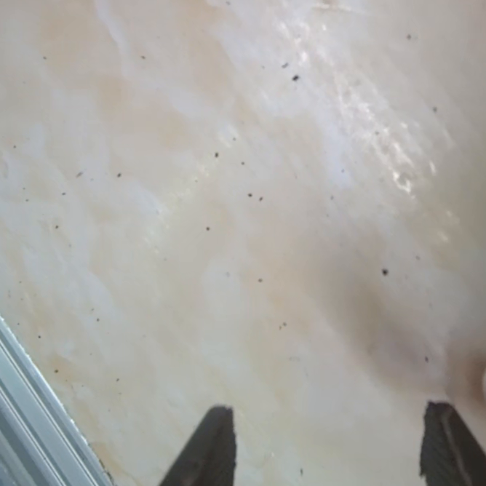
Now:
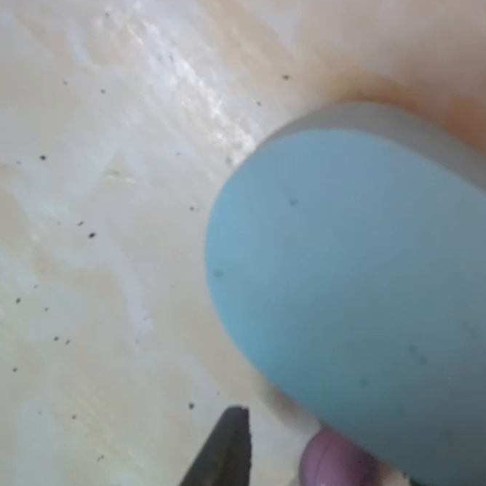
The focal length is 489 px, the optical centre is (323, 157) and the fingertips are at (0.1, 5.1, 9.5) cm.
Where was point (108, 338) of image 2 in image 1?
[301, 194]
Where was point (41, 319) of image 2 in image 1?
[237, 174]
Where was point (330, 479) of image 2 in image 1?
out of view
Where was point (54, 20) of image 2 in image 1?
out of view
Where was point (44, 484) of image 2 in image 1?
[226, 349]
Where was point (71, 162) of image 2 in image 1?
out of view
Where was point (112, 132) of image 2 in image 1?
out of view
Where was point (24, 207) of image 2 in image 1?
[230, 53]
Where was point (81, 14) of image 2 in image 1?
out of view
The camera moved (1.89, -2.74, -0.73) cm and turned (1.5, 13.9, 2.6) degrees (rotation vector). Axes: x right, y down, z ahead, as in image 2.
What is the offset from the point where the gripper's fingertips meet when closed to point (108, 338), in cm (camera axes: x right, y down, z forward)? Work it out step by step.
In image 1: (301, 194)
Lens distortion: small
With the camera's turn undone = (301, 194) rotated by (-1.5, -13.9, -2.6) degrees = (180, 213)
Shift in y = 213 - 338 = -125 px
Pixels from centre = 213 - 157 = 56 px
Depth = (focal length * move down - pixels from centre * move ahead) / shift = (489 * (-2.74) - 56 * (-0.73)) / (-125) = (-1339.86 - (-40.88)) / (-125) = -1298.98 / (-125) = 10.4 cm
Right of the camera: about -4.6 cm
Down from the camera: about 3.6 cm
Offset = (right, down, depth) - fingertips = (-4.6, 3.6, 10.4) - (0.1, 5.1, 9.5) = (-4.7, -1.5, 0.9) cm
Between the fingers? maybe
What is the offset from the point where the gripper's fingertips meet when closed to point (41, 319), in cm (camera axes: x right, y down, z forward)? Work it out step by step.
In image 1: (237, 174)
Lens distortion: small
With the camera's turn undone = (237, 174) rotated by (-1.5, -13.9, -2.6) degrees = (108, 196)
Shift in y = 196 - 319 = -123 px
Pixels from centre = 196 - 157 = 39 px
Depth = (focal length * move down - pixels from centre * move ahead) / shift = (489 * (-2.74) - 39 * (-0.73)) / (-123) = (-1339.86 - (-28.47)) / (-123) = -1311.39 / (-123) = 10.7 cm
Right of the camera: about -6.2 cm
Down from the camera: about 3.3 cm
Offset = (right, down, depth) - fingertips = (-6.2, 3.3, 10.7) - (0.1, 5.1, 9.5) = (-6.3, -1.8, 1.2) cm
Between the fingers? no
